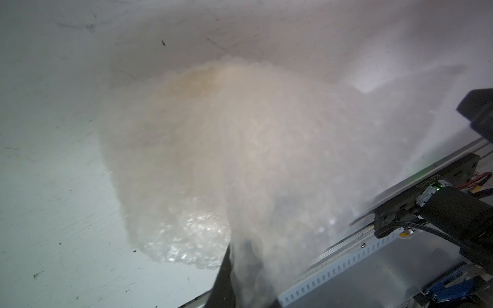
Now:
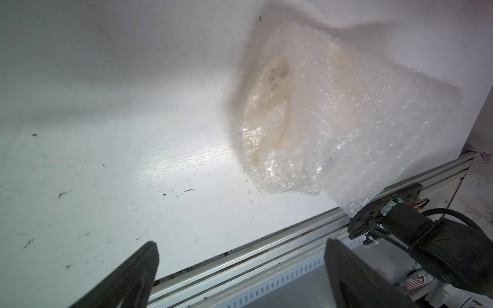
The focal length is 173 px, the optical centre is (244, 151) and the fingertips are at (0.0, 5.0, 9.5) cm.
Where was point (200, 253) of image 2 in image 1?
[197, 287]
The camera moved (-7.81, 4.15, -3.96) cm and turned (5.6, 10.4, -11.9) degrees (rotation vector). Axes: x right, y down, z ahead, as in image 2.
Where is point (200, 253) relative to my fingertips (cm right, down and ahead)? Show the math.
Same point in image 1: (197, 287)
Lens distortion: small
With the camera's turn undone = (197, 287) rotated by (-5.6, -10.4, 11.9) degrees = (120, 312)
Parallax in x = 120 - 200 = -80 px
Pixels from centre = 120 - 244 = -124 px
Depth = (focal length · move right - pixels from centre · move ahead) / parallax = (173 · (-7.81) - (-124) · (-3.96)) / (-80) = (-1351.13 - 491.04) / (-80) = -1842.17 / (-80) = 23.0 cm
Right of the camera ≈ -5.8 cm
Down from the camera ≈ 12.7 cm
Offset = (right, down, depth) - fingertips = (-5.8, 12.7, 23.0) - (0.0, 5.0, 9.5) = (-5.8, 7.7, 13.5) cm
Between the fingers? no
